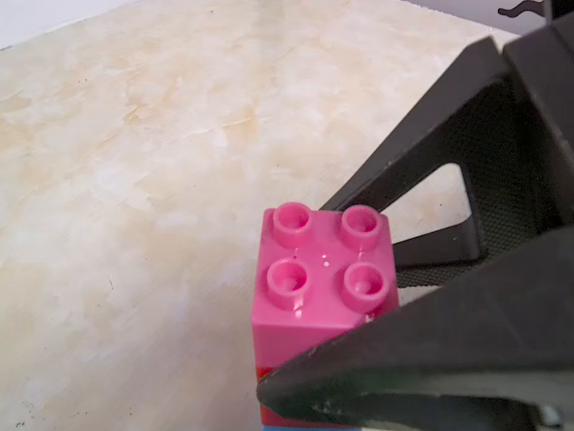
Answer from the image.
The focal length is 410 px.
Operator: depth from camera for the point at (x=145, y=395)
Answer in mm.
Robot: It's roughly 191 mm from the lens.
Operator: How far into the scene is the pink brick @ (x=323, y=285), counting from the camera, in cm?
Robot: The pink brick @ (x=323, y=285) sits about 9 cm away.
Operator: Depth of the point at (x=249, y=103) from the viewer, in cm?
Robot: I'd estimate 37 cm.
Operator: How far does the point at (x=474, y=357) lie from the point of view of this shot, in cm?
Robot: I'd estimate 6 cm.
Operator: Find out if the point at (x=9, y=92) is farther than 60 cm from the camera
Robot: No
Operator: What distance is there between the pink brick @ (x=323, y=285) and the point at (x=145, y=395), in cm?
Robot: Approximately 14 cm.
